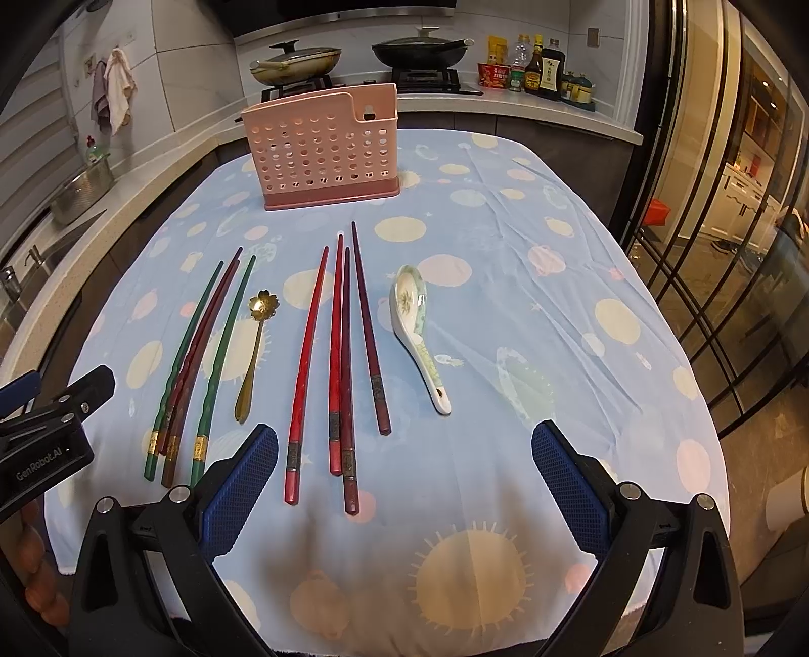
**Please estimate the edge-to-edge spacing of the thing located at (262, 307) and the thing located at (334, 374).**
5.0cm.

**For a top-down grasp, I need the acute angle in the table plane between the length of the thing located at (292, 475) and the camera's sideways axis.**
85°.

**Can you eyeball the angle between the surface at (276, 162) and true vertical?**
1°.

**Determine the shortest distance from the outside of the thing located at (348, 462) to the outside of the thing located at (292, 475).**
1.3cm.

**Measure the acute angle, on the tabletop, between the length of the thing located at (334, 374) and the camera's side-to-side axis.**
84°.

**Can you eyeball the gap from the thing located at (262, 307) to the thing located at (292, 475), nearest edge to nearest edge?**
3.4cm.

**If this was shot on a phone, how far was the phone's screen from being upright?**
51°.

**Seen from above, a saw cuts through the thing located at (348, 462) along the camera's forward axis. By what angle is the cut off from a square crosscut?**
86°.

